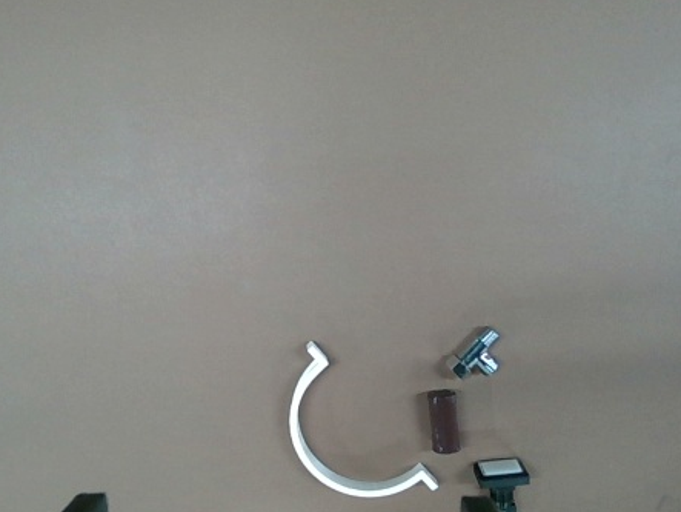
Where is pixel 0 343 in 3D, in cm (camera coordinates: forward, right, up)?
(62.7, -36.9, -9.5)

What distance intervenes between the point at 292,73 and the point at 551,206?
0.964 ft

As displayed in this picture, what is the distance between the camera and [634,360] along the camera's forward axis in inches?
24.41

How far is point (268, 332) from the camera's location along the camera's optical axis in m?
0.623

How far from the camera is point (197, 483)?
0.630 metres

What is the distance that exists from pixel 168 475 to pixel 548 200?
1.631 feet

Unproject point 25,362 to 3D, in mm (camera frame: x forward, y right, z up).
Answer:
(627, -343, -115)

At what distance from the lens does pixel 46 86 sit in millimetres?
618

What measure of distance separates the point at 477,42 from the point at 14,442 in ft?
2.126

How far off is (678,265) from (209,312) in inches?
19.12

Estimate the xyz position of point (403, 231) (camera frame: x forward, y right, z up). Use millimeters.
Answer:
(618, 64, 24)

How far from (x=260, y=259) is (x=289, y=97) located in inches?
6.54

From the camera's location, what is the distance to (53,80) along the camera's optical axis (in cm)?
61.7

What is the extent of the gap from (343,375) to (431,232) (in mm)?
175

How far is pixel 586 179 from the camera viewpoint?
2.016 feet

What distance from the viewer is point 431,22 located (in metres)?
0.612

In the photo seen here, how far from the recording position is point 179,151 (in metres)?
0.618

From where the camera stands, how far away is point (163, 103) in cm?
61.7
